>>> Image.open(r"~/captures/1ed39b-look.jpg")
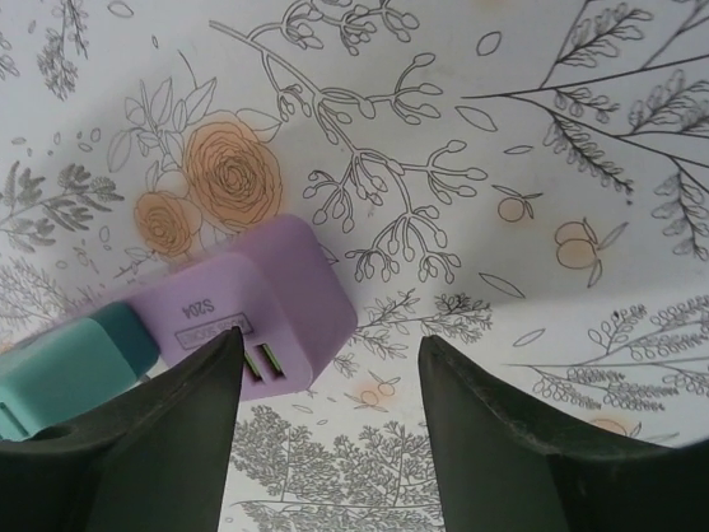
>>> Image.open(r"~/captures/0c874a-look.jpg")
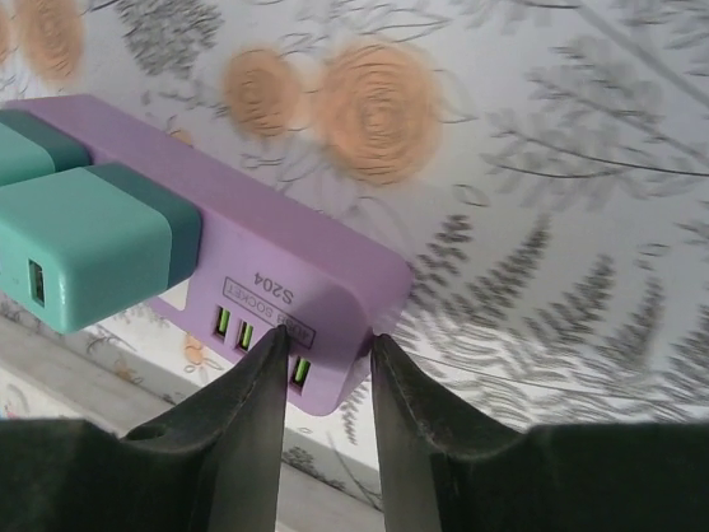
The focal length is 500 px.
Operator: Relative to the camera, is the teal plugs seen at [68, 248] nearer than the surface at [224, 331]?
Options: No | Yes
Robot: Yes
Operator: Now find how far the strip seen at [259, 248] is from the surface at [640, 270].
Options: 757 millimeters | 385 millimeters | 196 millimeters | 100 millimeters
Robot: 100 millimeters
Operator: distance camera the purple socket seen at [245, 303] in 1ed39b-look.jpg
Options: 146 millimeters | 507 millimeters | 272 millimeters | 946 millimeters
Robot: 146 millimeters
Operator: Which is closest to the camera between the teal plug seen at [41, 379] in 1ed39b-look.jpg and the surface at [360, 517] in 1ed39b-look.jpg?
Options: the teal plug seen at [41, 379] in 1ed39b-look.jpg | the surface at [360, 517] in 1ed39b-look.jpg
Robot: the teal plug seen at [41, 379] in 1ed39b-look.jpg
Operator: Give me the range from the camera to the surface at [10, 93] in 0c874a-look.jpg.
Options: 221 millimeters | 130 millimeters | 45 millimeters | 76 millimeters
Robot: 221 millimeters
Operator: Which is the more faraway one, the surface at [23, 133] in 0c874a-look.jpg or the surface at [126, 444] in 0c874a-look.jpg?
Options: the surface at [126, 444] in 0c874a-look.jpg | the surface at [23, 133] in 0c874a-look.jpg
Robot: the surface at [23, 133] in 0c874a-look.jpg
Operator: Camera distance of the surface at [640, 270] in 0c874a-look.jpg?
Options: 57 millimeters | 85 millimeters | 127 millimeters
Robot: 127 millimeters
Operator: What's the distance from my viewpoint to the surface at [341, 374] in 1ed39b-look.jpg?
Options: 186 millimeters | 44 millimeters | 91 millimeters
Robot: 186 millimeters
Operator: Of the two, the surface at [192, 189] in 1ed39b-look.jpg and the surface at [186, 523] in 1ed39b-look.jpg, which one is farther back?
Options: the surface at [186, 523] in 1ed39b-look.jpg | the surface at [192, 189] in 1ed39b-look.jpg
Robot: the surface at [192, 189] in 1ed39b-look.jpg
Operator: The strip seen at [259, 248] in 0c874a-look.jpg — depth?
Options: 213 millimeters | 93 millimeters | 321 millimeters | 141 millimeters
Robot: 141 millimeters
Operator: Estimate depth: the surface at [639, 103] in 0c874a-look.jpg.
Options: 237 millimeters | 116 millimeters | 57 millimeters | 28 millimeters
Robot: 116 millimeters
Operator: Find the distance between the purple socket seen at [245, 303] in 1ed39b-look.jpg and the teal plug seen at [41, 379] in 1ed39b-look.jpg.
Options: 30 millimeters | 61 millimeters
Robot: 61 millimeters
